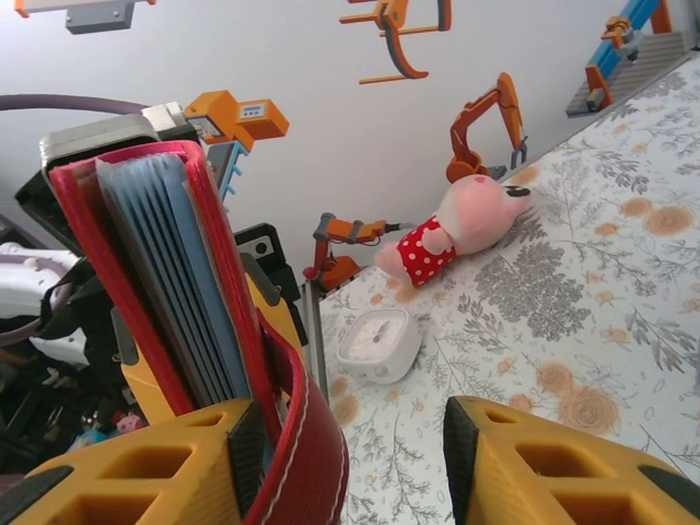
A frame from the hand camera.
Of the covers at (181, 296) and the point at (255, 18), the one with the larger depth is the point at (255, 18).
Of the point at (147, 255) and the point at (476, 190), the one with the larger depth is the point at (476, 190).
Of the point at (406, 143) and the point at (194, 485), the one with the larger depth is the point at (406, 143).
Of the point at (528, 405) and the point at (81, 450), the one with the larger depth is the point at (528, 405).
